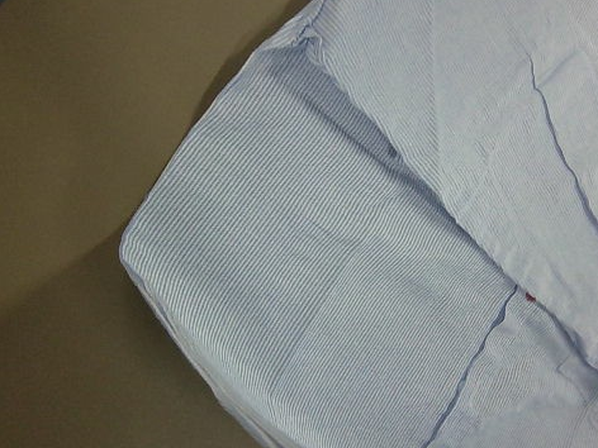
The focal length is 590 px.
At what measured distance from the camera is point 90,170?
305 millimetres

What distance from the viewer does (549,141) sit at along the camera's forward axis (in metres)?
0.447

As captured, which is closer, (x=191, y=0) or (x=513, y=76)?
(x=191, y=0)

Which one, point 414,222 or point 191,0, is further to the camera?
point 414,222

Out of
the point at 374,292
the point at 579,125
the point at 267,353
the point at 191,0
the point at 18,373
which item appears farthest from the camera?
the point at 579,125

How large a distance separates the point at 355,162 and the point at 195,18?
5.12 inches

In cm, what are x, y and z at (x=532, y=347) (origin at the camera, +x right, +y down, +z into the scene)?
(17.9, 9.5, 46.0)

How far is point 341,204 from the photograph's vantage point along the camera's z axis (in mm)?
374

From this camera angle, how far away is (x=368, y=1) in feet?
1.200

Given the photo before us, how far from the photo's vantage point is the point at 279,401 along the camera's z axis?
0.366 m

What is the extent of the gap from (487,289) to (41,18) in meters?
0.338

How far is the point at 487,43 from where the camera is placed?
41.0 centimetres

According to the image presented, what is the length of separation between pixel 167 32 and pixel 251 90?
56 mm

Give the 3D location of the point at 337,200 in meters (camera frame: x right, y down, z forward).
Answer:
(0.024, -0.015, 0.373)

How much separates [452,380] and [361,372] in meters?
0.079

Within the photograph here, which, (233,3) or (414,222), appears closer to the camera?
(233,3)

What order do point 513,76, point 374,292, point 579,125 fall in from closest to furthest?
point 374,292 → point 513,76 → point 579,125

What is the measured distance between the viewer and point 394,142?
1.245ft

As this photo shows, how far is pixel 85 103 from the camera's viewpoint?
301 millimetres

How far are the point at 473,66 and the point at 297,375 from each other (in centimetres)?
23.9

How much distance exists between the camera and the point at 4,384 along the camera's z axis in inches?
11.66

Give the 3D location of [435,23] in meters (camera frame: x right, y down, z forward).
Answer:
(0.091, -0.134, 0.391)

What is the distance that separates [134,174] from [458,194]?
216mm
